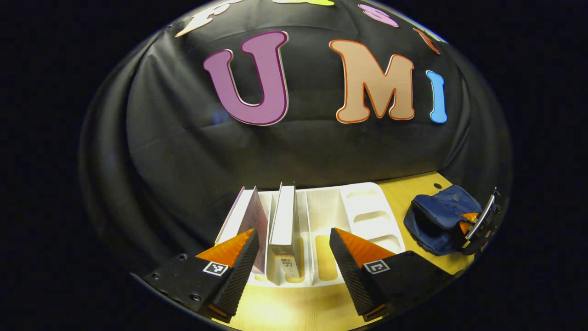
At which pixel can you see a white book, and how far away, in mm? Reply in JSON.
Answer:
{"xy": [285, 220], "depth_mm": 192}

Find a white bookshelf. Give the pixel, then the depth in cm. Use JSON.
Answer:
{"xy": [358, 211], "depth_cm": 26.7}

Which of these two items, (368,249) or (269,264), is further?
(269,264)

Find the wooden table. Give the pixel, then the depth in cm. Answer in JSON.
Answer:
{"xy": [413, 193], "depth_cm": 45.4}

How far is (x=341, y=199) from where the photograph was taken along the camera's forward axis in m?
0.315

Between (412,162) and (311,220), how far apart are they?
51.3 centimetres

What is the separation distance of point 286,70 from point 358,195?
0.383 metres

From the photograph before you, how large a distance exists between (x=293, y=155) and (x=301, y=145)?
44 mm

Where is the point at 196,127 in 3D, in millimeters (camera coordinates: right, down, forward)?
(-304, -145, 366)

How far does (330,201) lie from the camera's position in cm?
34.9

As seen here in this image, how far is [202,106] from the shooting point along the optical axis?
33.2 centimetres

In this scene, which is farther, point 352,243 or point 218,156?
point 218,156

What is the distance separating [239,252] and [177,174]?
467mm

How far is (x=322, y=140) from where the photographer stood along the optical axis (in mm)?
431

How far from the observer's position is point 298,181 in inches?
20.80

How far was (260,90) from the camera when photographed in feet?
1.052

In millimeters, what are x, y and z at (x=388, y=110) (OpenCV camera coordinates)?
(294, -208, 362)

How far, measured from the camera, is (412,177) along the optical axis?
541 mm

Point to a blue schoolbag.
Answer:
(436, 220)

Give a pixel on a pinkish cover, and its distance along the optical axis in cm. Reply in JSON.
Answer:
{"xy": [251, 220], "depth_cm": 23.3}

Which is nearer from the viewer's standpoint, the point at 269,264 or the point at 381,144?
the point at 269,264

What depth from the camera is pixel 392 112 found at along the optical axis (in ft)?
1.197
